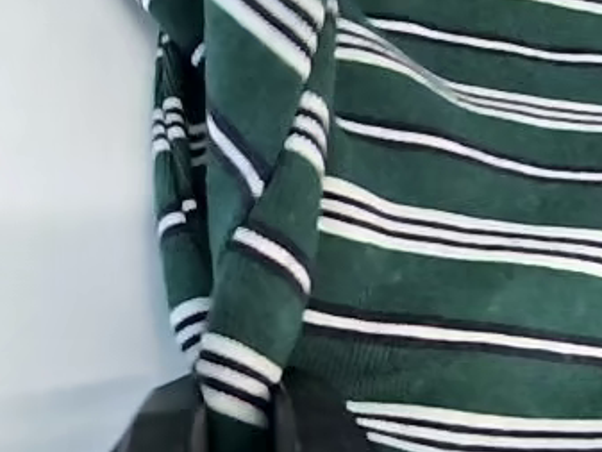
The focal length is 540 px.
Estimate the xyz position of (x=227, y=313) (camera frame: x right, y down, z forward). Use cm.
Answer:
(-1.1, 1.3, 8.2)

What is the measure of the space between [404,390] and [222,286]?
0.048 meters

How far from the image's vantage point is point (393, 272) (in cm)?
11.8

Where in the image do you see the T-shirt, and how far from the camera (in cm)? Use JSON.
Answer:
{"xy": [552, 209], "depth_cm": 13.9}

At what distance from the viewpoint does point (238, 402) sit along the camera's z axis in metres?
0.077

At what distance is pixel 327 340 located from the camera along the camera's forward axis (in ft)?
0.348

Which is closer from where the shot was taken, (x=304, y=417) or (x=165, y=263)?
(x=304, y=417)

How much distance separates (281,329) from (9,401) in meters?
0.057

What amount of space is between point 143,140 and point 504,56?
0.101 m

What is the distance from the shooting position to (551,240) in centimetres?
13.4

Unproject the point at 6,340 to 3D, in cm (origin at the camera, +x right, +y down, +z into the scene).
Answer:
(-5.8, 2.2, 10.1)

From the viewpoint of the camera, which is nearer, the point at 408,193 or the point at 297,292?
the point at 297,292

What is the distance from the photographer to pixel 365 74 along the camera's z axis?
5.37 inches

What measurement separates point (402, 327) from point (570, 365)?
0.133ft

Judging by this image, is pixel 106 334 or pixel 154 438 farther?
pixel 106 334

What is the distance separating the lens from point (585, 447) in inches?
4.49

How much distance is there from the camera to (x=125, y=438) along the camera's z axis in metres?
0.065

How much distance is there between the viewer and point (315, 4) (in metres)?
0.103
